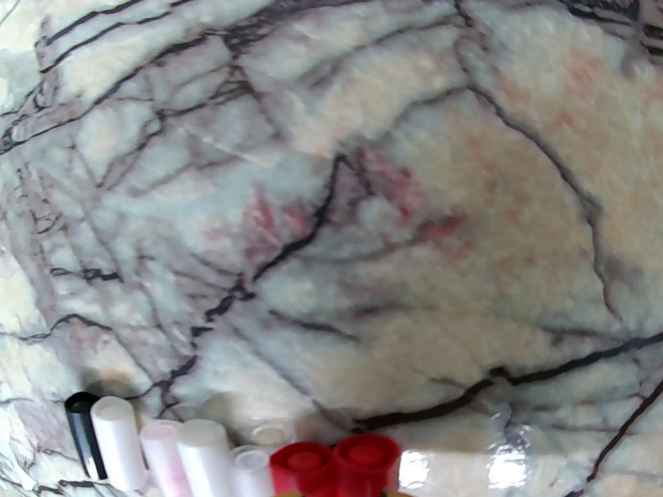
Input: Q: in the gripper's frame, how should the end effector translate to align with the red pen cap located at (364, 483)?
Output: 0.002m to the right, then 0.006m down
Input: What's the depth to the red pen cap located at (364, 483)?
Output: 0.095m
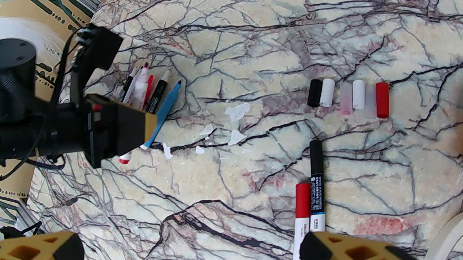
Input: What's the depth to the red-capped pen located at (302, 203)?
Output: 0.242m
